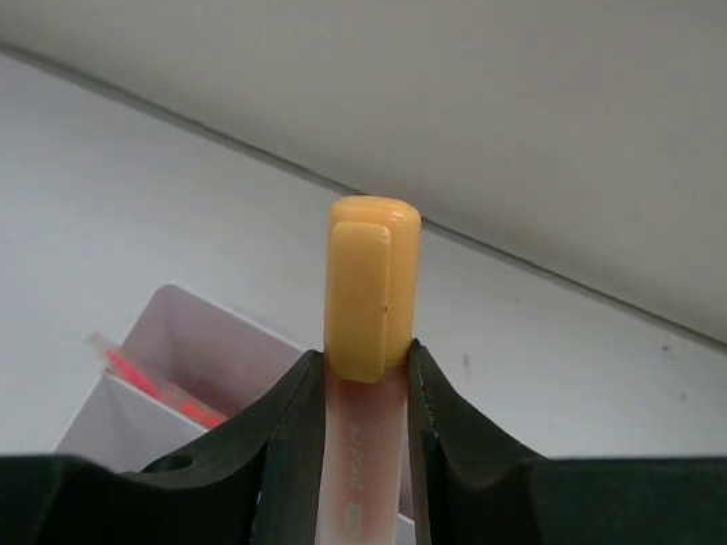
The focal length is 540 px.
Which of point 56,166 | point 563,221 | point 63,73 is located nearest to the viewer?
point 563,221

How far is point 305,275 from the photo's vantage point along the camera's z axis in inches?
17.82

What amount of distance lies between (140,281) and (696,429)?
44.8cm

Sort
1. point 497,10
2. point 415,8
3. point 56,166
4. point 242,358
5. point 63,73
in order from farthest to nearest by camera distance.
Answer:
point 63,73
point 56,166
point 415,8
point 497,10
point 242,358

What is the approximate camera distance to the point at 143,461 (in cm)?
32.4

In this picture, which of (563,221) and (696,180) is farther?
(563,221)

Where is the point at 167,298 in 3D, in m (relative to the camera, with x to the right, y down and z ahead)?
(-0.097, 0.013, 0.270)

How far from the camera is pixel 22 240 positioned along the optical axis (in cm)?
44.7

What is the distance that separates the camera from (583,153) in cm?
40.7

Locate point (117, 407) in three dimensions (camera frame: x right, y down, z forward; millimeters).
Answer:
(-125, 69, 274)

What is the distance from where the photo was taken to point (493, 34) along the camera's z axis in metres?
0.380

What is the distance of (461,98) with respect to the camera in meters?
0.425

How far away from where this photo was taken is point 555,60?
14.61 inches

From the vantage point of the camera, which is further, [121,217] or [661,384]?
[121,217]

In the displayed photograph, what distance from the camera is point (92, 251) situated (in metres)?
0.447

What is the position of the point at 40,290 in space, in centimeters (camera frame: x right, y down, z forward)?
(-24.6, 1.4, 41.6)

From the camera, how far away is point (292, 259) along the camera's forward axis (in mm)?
463

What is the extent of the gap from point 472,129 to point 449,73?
0.049 metres

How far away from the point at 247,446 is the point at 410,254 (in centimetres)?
6.5

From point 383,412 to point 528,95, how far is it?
0.330 metres

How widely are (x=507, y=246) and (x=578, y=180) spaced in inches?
3.98

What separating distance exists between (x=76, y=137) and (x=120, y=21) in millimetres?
124
